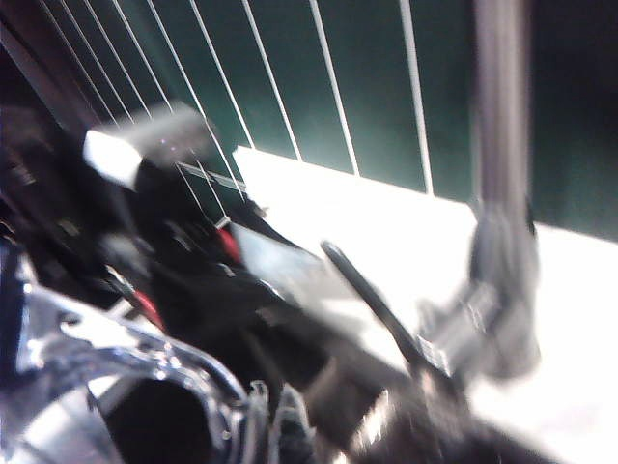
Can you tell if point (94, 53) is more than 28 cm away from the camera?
yes
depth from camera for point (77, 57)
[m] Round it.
Somewhere near 0.69 m.
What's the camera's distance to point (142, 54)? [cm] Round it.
Roughly 55 cm from the viewpoint.
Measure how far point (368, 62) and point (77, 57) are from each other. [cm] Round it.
57 cm
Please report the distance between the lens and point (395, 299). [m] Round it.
0.37 m from the camera.
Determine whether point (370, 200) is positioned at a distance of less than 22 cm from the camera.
no
